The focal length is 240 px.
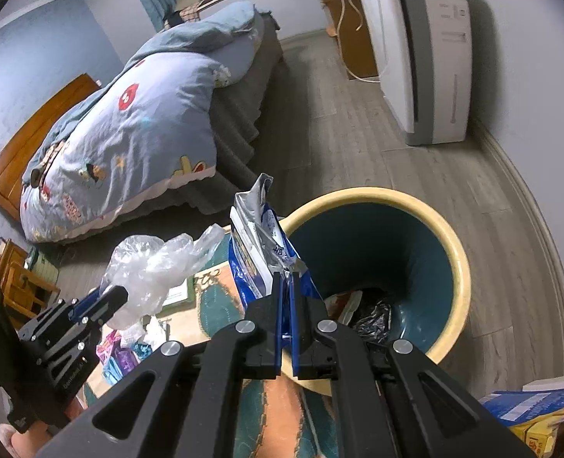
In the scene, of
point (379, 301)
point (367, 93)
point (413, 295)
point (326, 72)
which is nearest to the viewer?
point (413, 295)

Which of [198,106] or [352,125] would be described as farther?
[352,125]

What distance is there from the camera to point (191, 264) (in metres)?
0.19

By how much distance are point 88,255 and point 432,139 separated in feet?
5.64

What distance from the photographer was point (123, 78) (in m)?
0.47

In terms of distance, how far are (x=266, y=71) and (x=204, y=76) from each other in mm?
857

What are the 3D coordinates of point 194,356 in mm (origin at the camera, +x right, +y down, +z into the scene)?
(-30, 44, 69)

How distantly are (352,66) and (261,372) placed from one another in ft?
4.40

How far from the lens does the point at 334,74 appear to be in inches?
46.05

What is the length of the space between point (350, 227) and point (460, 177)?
1.589 ft

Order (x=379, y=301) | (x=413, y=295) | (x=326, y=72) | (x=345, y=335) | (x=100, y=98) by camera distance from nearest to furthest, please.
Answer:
(x=345, y=335)
(x=413, y=295)
(x=379, y=301)
(x=100, y=98)
(x=326, y=72)

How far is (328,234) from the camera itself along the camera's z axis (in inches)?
13.92

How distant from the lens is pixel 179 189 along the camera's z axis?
0.55 metres

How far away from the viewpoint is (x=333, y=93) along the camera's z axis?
1.03m

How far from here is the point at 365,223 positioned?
33.7 centimetres

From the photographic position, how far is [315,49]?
1.66 metres

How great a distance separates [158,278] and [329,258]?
285 millimetres

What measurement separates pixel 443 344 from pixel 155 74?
2.164 ft

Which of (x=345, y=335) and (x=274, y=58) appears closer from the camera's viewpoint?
(x=345, y=335)

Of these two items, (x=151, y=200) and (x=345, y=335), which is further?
(x=151, y=200)

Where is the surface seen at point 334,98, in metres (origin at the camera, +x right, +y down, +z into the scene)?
(0.250, -0.624, 0.994)

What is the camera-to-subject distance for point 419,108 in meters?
0.55

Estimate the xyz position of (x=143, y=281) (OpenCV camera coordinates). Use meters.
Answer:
(-0.123, 0.047, 0.182)
